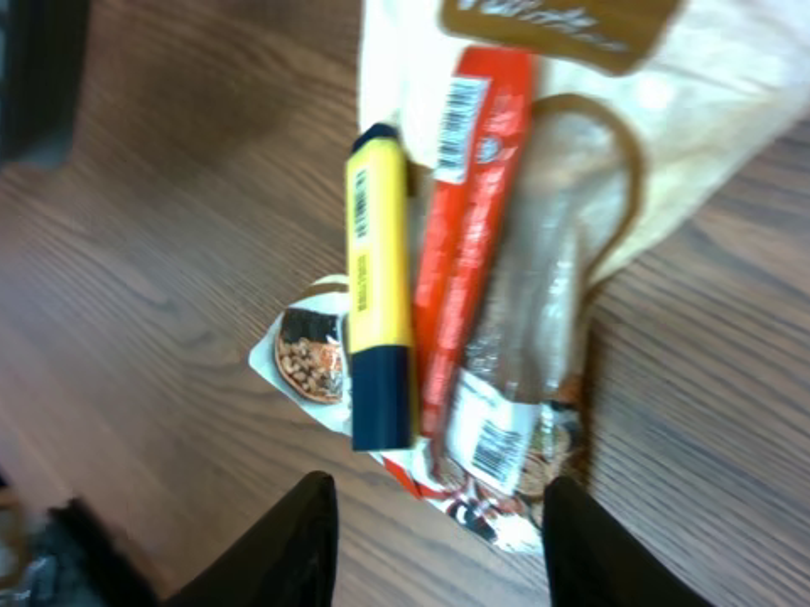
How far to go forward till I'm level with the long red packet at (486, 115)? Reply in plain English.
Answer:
9.9 cm more.
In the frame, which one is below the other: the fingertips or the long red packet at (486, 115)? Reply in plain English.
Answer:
The fingertips appear below the long red packet at (486, 115) in the frame.
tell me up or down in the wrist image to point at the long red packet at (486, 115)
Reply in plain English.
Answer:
Should be up.
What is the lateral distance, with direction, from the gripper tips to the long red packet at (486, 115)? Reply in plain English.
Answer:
Probably 1.2 cm to the right.
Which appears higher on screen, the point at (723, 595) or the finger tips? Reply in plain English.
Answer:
In the camera image, the finger tips appear higher than the point at (723, 595).
